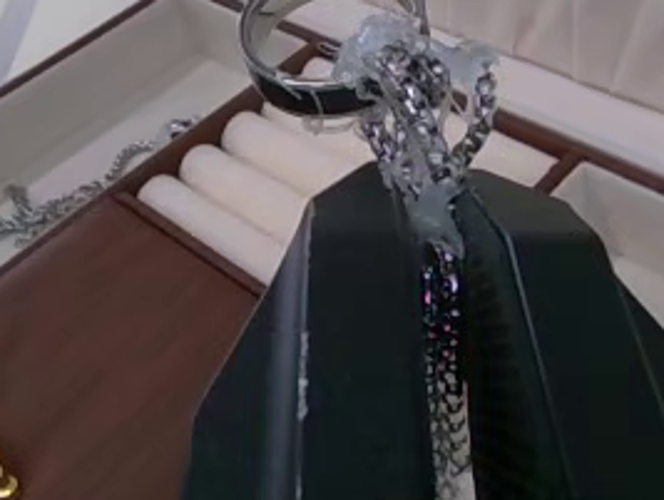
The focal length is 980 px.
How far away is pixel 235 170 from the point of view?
0.24 meters

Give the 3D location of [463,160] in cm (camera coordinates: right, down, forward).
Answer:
(1.3, -0.9, 9.7)

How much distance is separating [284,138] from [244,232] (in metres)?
0.03

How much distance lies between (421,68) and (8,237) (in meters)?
0.21

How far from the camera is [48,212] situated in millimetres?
284

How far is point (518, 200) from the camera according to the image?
0.284ft

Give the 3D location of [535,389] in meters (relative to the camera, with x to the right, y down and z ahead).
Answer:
(0.013, 0.009, 0.065)

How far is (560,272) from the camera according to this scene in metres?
0.07

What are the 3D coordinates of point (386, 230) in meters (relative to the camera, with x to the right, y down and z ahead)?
(0.004, -0.002, 0.079)

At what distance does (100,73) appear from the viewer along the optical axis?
0.965 ft

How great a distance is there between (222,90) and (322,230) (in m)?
0.24

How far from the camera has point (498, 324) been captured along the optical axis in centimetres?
7.2

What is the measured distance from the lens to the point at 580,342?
6.8 centimetres

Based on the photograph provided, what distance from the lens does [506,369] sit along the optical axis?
0.07m

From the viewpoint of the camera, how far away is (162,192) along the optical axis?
0.767ft

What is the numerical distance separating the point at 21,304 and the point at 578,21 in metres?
0.15

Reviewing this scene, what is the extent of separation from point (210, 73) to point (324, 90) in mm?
220

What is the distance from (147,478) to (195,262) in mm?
52
